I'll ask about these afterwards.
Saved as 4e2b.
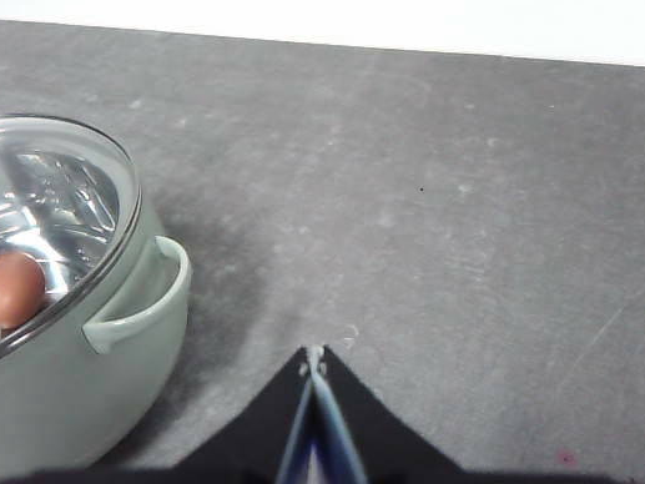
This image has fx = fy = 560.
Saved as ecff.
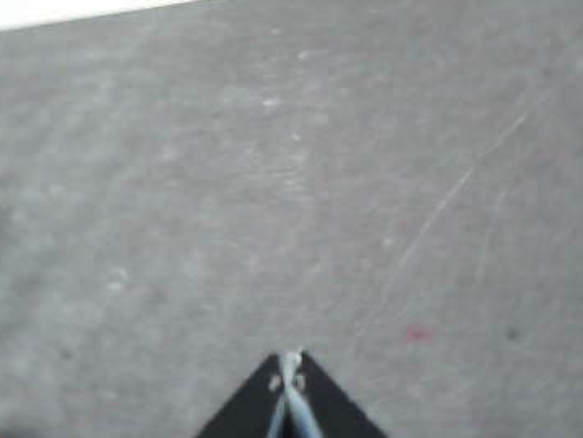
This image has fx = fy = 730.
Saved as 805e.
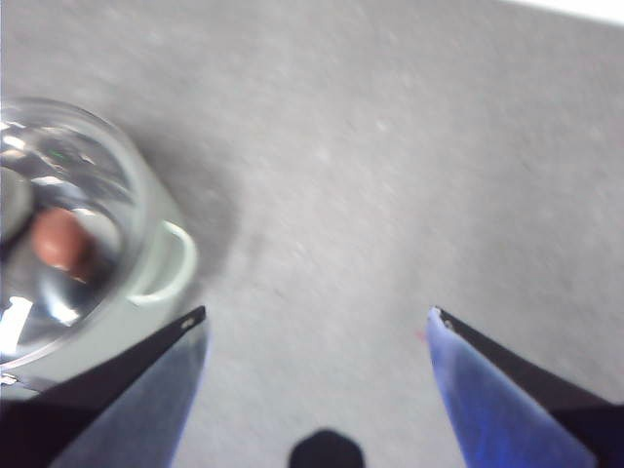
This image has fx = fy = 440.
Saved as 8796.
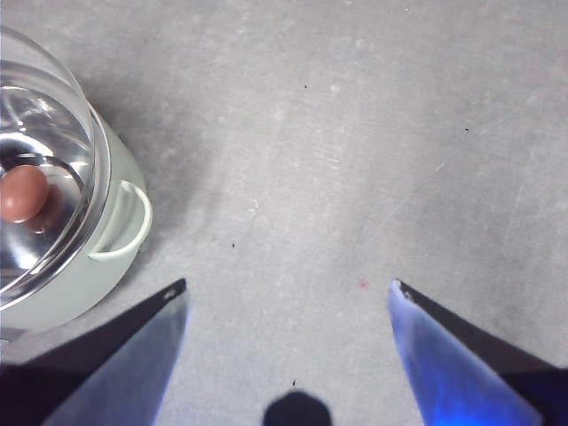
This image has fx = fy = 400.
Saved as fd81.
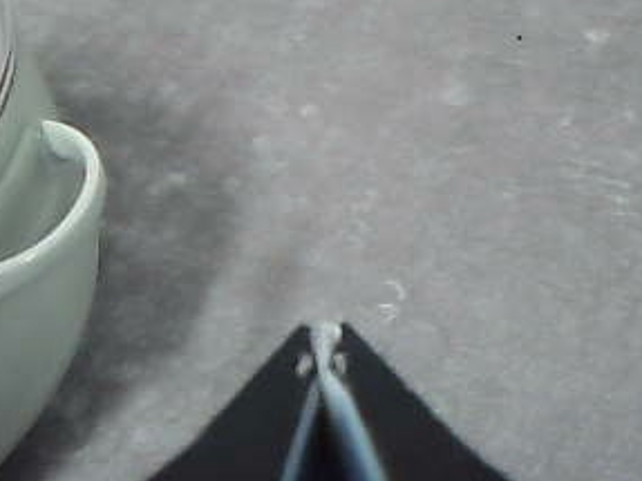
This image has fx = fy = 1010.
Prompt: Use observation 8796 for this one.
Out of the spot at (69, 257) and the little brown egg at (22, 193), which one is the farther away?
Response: the little brown egg at (22, 193)

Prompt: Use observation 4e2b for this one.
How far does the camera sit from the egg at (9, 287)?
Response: approximately 0.359 metres

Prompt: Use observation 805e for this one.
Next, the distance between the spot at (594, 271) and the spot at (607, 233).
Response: approximately 0.055 metres

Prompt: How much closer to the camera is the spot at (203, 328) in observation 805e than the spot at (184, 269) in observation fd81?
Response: 0.321 metres

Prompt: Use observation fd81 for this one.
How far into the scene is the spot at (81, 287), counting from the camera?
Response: approximately 0.370 metres

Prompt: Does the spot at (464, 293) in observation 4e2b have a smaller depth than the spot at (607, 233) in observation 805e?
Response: yes

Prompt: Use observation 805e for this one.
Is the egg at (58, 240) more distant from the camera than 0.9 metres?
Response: no

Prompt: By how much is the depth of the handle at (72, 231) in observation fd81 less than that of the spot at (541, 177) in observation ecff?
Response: 0.084 metres

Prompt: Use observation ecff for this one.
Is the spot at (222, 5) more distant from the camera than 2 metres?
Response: no

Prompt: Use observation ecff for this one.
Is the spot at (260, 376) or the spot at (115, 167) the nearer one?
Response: the spot at (260, 376)

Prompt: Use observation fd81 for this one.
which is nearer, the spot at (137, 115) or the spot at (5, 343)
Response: the spot at (5, 343)

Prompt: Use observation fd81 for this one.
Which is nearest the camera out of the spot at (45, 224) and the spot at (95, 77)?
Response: the spot at (45, 224)

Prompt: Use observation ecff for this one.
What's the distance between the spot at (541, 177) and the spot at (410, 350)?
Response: approximately 0.137 metres

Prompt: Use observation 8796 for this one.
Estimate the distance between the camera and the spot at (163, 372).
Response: approximately 0.103 metres

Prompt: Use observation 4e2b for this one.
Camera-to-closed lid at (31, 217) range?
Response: approximately 0.421 metres

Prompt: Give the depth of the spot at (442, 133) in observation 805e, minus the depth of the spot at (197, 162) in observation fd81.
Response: 0.080 metres

